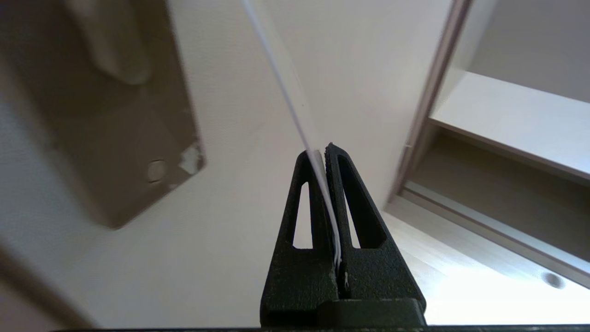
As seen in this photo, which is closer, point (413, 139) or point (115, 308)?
point (115, 308)

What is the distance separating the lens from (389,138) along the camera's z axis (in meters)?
0.787

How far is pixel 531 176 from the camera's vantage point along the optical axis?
1.238 meters

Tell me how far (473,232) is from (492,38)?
0.738 metres

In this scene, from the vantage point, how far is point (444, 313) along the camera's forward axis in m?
0.916

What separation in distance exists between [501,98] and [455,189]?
0.369 metres

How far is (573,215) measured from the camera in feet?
3.647

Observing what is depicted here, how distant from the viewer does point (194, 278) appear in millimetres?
305

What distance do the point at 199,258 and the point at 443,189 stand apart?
1.115m

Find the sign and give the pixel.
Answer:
(284, 86)

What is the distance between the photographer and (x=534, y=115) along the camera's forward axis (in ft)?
3.335

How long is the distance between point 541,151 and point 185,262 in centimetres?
104.9

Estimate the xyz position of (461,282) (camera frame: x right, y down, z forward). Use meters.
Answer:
(0.545, 0.369, 0.983)

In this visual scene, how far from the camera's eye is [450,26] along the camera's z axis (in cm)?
78.0

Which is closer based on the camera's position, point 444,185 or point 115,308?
point 115,308

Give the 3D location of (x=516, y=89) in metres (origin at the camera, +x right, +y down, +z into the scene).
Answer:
(0.835, -0.306, 1.127)

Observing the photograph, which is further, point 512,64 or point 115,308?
point 512,64

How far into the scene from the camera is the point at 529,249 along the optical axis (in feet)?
3.377
